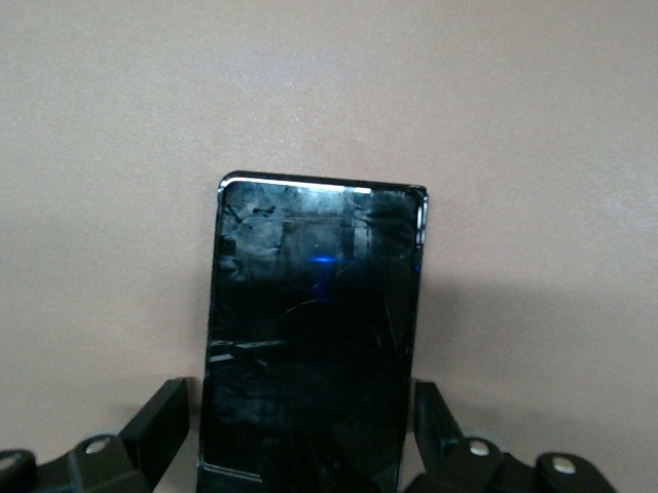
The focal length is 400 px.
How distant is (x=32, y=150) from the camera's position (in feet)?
0.47

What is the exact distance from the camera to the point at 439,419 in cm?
12.1

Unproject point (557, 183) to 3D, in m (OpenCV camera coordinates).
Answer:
(0.083, -0.024, 0.145)

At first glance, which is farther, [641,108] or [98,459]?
[641,108]

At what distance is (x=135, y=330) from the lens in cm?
14.8

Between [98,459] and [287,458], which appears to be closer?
[98,459]

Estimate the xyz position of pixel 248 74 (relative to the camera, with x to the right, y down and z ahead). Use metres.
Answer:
(-0.030, -0.063, 0.144)

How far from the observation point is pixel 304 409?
0.448ft

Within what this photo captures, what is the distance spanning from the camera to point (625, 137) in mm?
144

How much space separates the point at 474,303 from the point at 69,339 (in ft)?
0.50

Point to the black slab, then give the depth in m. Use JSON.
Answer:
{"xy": [313, 329], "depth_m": 0.136}

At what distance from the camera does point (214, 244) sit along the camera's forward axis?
137 millimetres

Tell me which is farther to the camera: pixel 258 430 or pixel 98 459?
pixel 258 430

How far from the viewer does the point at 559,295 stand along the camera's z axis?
0.482 ft

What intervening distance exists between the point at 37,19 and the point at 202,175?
0.267 feet

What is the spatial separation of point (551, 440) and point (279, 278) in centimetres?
12.0

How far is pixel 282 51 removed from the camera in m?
0.14

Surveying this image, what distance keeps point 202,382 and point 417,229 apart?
97 mm
